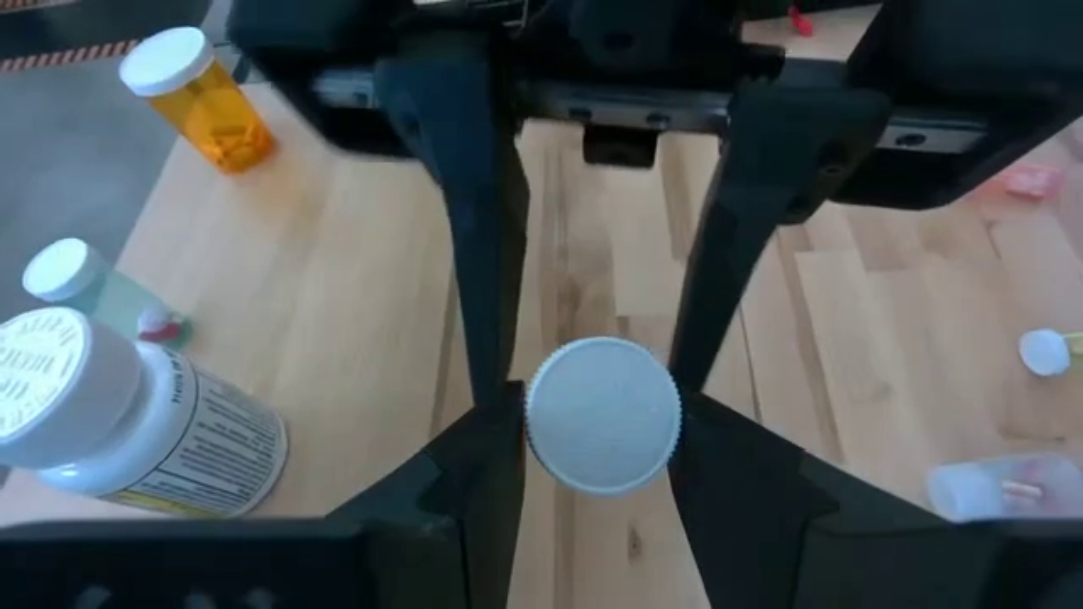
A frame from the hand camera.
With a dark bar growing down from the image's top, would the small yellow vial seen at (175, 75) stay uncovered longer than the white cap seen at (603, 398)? no
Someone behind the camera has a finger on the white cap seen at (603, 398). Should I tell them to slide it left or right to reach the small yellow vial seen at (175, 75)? left
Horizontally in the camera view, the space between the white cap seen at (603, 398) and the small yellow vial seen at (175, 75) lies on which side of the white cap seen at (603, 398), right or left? left
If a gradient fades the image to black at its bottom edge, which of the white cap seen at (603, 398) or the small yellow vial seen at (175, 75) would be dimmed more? the white cap
